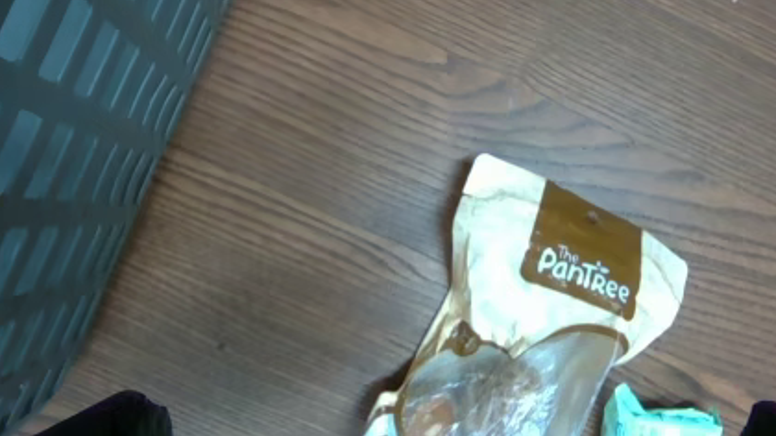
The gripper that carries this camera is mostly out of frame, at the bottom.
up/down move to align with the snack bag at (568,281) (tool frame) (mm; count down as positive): 106
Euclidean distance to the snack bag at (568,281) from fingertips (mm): 245
